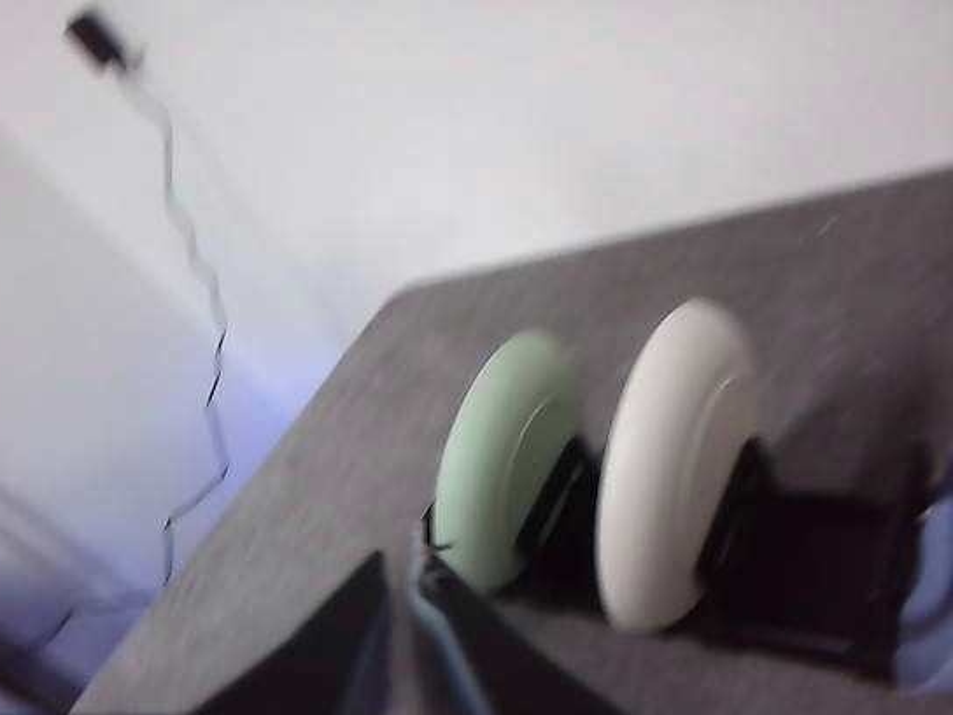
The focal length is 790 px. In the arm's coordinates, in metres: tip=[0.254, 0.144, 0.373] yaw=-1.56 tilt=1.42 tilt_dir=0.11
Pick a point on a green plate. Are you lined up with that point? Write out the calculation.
Green plate: pixel (507, 461)
Where the gripper would land if lowered vertically: below the image
Error right in the image ≈ -0.046 m
Error up in the image ≈ 0.316 m
Image right, in the arm's axes = (cos(yaw), sin(yaw)) = (cos(-1.56), sin(-1.56)) = (0.011, -1.000)
Image up, in the arm's axes = (-sin(yaw), cos(yaw)) = (1.000, 0.011)
Move = error right × image right + error up × image up = -0.046 × (0.011, -1.000) + 0.316 × (1.000, 0.011) = (0.315, 0.049) m
Goal = tip + move = (0.254, 0.144) + (0.315, 0.049) = (0.569, 0.193) m
Distance to move = √(0.315² + 0.049²) = 0.319 m
Lined up (within 0.02 m)? 0.319 ≥ 0.02, so no
